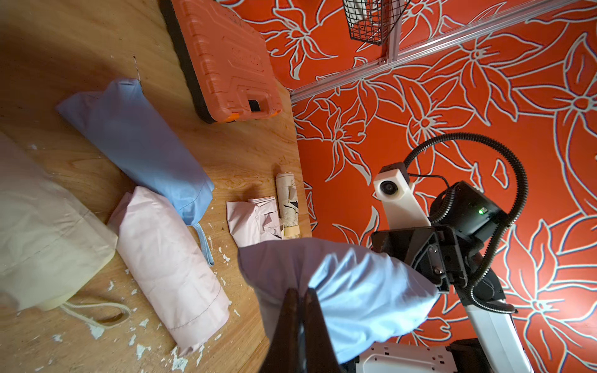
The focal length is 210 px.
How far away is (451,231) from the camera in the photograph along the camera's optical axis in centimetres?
25.3

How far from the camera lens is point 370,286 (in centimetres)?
10.8

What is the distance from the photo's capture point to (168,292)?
0.225 m

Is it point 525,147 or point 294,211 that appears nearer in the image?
point 294,211

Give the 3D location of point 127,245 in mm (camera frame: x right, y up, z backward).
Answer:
(-171, -59, -204)

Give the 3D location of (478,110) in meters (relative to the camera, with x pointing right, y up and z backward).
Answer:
(0.567, 0.210, -0.671)

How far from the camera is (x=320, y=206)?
855 mm

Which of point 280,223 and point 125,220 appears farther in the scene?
point 280,223

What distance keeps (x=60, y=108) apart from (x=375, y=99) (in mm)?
811

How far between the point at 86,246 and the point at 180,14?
31.7 centimetres

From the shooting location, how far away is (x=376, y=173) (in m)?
0.780

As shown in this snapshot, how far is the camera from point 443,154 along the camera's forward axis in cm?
70.1

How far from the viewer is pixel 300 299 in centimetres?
8.8

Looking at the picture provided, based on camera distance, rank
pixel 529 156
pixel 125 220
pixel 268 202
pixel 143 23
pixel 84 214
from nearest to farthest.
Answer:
pixel 84 214, pixel 125 220, pixel 143 23, pixel 268 202, pixel 529 156

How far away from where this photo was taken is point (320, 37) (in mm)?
619

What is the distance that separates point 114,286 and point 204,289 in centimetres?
8.6

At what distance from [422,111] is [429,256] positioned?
0.643 meters

